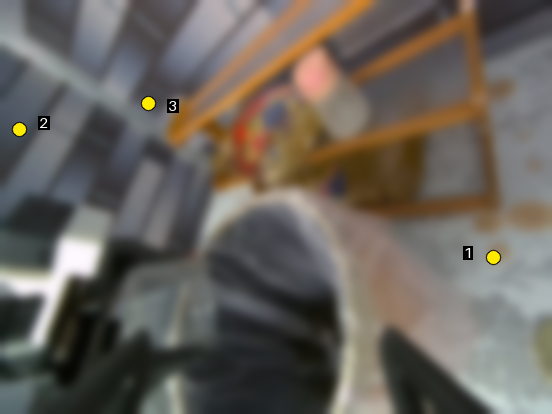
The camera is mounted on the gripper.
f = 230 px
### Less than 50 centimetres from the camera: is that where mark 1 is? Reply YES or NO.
YES

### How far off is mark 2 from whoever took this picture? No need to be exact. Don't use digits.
Fifty-six centimetres

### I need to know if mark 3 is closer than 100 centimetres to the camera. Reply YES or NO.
YES

